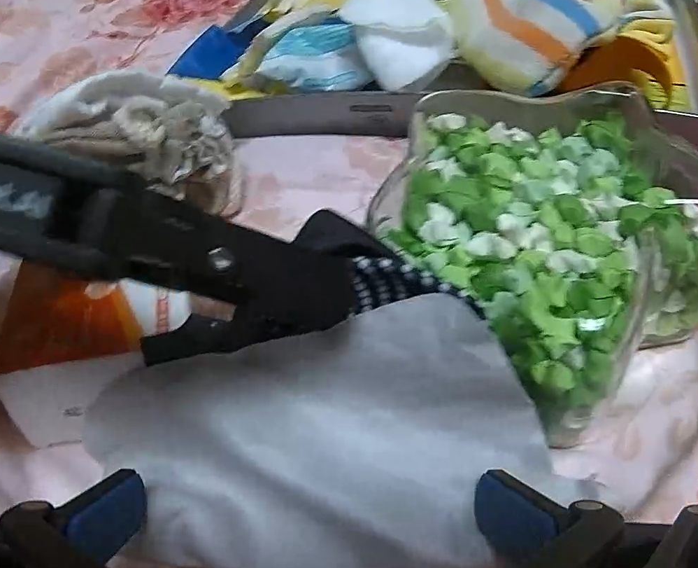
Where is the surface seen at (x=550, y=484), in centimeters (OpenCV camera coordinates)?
(6.3, 5.9, 14.2)

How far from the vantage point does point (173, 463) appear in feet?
0.529

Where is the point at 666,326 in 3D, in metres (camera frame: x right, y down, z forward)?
(0.121, 0.012, 0.171)

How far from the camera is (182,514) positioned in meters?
0.151

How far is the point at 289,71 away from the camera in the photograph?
291mm

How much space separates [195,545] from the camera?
14.6cm

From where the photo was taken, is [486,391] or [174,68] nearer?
[486,391]

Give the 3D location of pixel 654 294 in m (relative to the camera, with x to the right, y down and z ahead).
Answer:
(0.108, 0.001, 0.160)

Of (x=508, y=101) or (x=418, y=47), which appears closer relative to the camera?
(x=508, y=101)

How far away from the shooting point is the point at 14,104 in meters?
0.388

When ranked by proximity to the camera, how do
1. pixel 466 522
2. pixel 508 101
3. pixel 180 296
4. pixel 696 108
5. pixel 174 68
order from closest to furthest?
1. pixel 466 522
2. pixel 180 296
3. pixel 508 101
4. pixel 696 108
5. pixel 174 68

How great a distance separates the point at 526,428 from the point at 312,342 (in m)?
0.069

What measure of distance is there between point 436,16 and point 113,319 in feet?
0.729

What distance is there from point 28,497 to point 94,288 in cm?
8.6

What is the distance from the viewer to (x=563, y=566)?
0.065m

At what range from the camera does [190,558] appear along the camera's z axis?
0.145 meters

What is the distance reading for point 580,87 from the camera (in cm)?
21.0

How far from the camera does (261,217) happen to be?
263 mm

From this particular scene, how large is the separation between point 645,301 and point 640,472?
0.056 metres

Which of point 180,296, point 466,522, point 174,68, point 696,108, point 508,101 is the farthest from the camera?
point 174,68

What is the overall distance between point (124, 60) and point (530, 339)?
492mm
